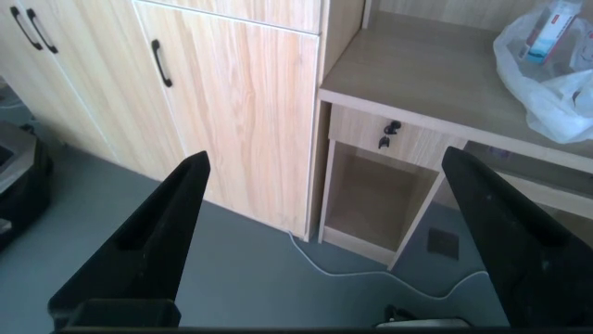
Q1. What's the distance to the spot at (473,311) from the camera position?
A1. Somewhere near 91.0 cm.

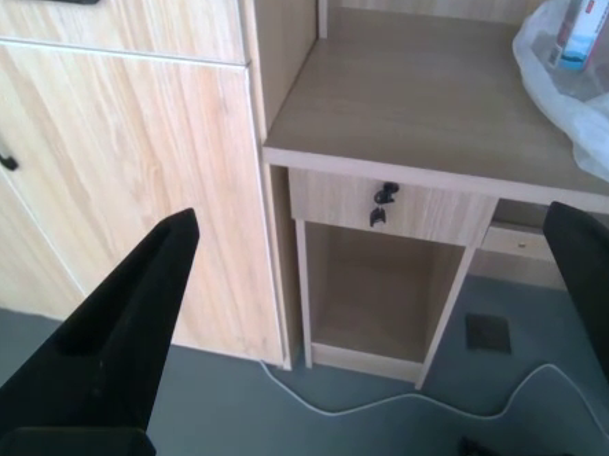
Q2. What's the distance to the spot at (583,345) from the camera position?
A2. Somewhere near 100.3 cm.

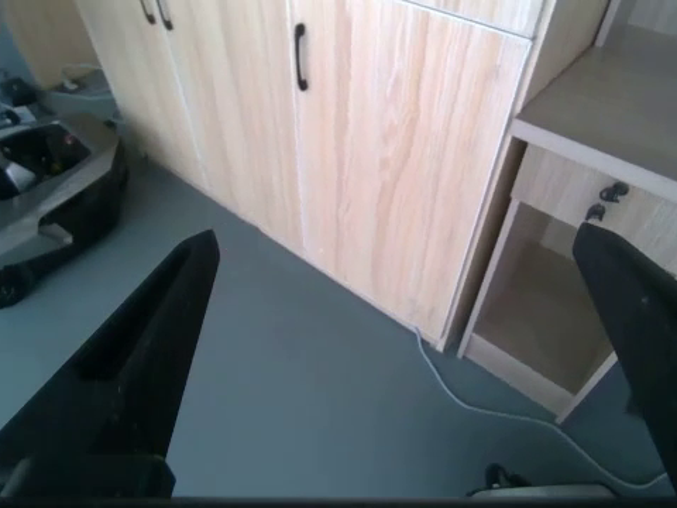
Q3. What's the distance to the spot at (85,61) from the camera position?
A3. Somewhere near 169.3 cm.

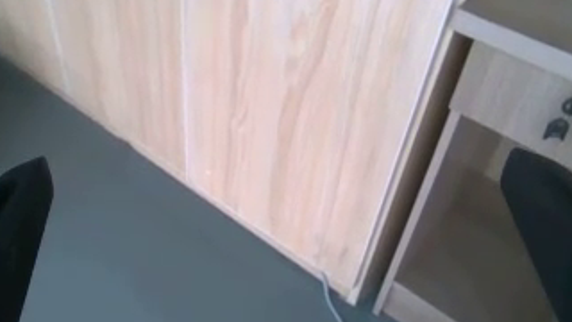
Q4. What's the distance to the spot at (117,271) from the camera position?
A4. Somewhere near 106.1 cm.

